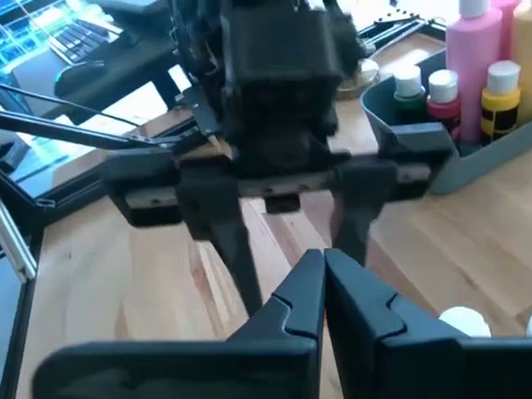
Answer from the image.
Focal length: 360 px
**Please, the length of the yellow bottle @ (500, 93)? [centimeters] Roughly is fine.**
~8 centimeters

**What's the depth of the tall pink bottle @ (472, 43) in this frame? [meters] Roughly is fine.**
~0.34 meters

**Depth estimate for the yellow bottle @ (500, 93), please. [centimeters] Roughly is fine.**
~34 centimeters

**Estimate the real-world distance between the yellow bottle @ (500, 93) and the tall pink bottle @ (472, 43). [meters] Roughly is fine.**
~0.05 meters

